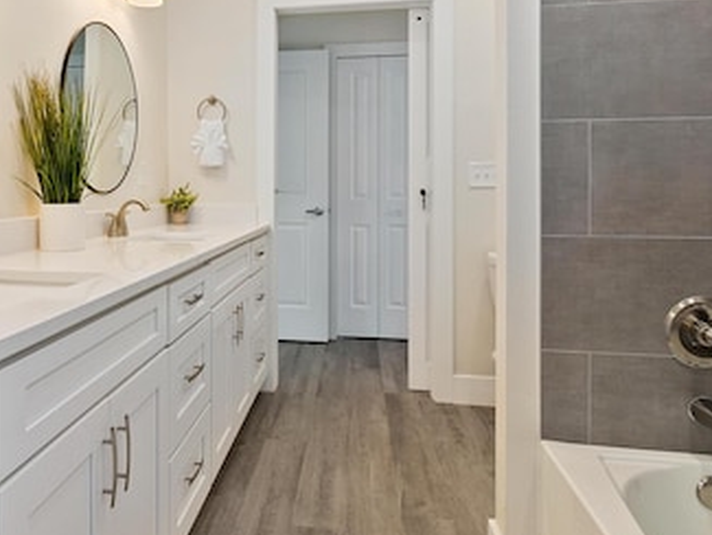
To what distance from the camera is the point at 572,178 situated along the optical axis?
158 cm

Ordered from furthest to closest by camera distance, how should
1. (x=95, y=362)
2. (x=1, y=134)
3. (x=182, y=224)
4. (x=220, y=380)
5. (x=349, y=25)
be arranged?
(x=349, y=25), (x=182, y=224), (x=220, y=380), (x=1, y=134), (x=95, y=362)

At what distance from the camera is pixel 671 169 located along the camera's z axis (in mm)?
1568

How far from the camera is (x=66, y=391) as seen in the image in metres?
0.90

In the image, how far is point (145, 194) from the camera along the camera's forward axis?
262 centimetres

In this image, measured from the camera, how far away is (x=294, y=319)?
3931 mm

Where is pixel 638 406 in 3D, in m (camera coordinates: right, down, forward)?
(0.66, 0.32, 1.64)

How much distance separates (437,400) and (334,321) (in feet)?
3.84

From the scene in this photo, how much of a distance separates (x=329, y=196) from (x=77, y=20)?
7.33 feet

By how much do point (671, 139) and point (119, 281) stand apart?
1.35 metres

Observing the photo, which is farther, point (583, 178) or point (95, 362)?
point (583, 178)

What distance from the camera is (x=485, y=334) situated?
3.06 m

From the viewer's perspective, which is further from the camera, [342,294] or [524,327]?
[342,294]

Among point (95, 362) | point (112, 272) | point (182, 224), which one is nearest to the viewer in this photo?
point (95, 362)

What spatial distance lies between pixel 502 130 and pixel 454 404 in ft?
5.78

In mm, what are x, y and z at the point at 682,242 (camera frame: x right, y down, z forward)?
(764, -77, 1591)

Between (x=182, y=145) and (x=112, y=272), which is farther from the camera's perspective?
(x=182, y=145)

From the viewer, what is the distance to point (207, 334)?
173cm

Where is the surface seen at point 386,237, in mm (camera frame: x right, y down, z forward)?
(172, -221, 4068)

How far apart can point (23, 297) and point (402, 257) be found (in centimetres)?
307

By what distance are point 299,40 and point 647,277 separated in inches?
113

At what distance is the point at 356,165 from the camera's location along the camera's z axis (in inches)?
156

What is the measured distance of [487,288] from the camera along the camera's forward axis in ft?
9.92
